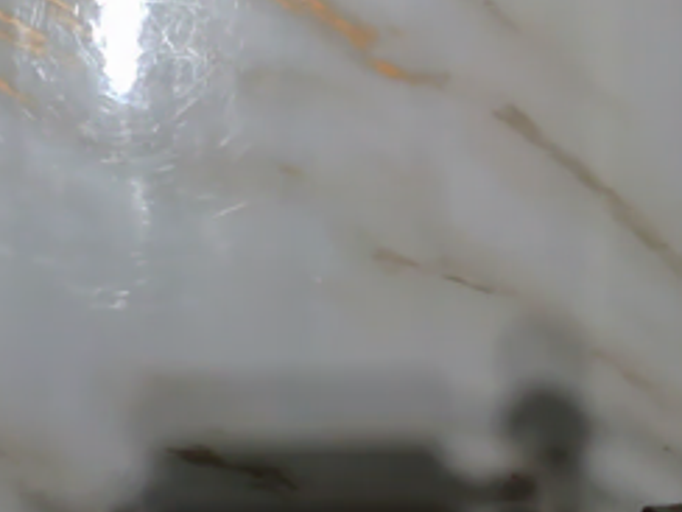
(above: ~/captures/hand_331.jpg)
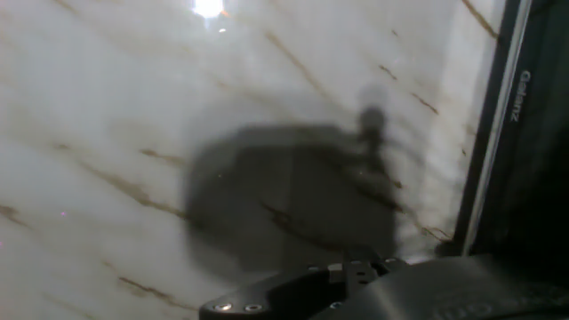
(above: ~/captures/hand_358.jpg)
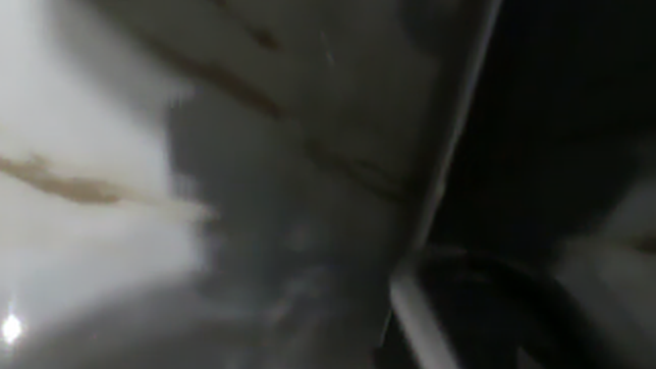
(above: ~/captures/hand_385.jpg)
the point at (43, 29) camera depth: 33 cm
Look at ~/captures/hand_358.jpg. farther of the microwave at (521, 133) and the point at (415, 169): the point at (415, 169)
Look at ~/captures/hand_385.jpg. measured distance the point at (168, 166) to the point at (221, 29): 6 cm
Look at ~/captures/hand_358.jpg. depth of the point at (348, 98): 39 cm
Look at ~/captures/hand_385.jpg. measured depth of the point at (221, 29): 34 cm
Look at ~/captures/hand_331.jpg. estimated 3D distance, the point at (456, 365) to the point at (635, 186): 8 cm
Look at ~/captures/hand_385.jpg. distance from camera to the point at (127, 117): 35 cm
